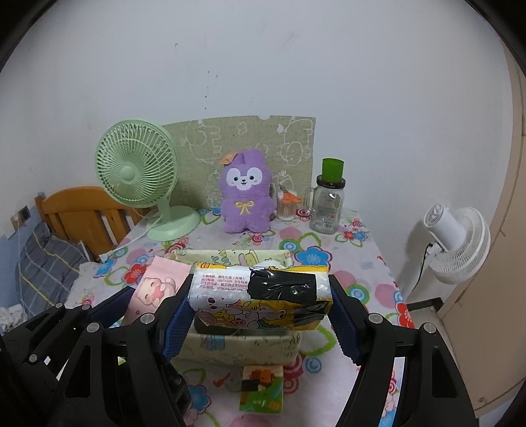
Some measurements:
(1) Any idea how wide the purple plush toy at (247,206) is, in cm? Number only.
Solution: 12.2
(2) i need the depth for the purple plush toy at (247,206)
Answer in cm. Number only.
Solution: 49.7
